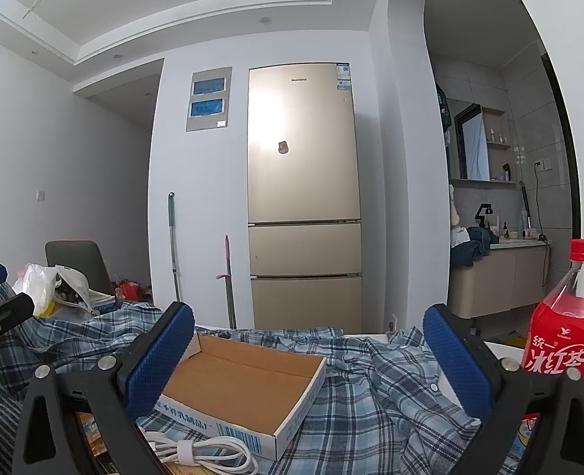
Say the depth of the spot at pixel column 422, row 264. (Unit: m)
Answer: roughly 1.273 metres
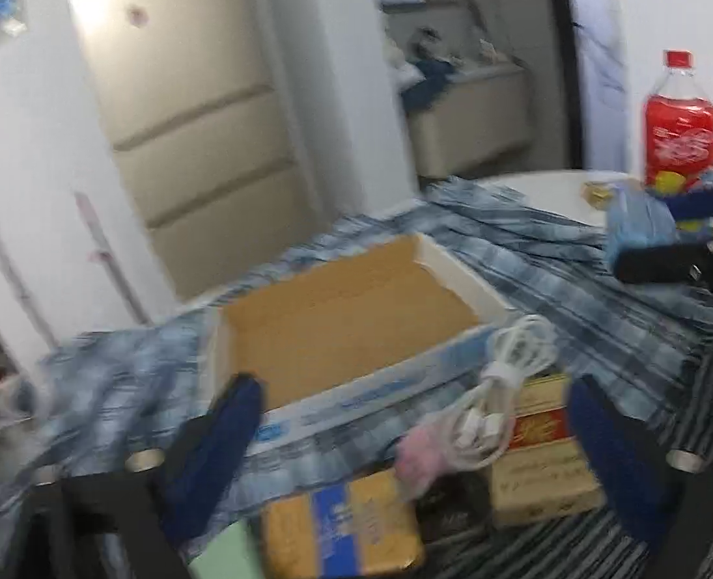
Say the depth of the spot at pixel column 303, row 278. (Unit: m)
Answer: roughly 0.413 metres
